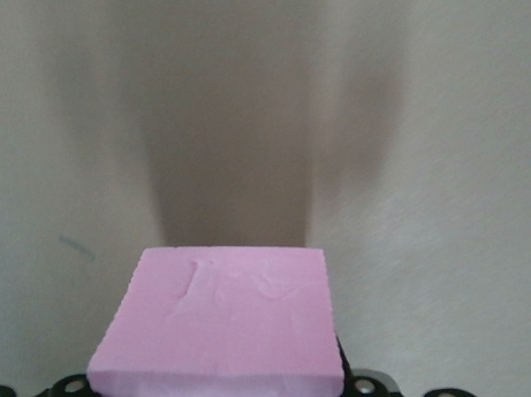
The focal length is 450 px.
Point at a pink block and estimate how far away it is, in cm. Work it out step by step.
Position in the image: (214, 367)
Endpoints: (93, 354), (339, 354)
Size in the image = 339 - 93 = 246 px
Actual size ≈ 6.0 cm
Depth = focal length * actual size / size in the image = 450 * 6.0 / 246 = 11.0 cm
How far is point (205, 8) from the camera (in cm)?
17.0
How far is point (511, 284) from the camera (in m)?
0.19
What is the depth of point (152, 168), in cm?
19.7
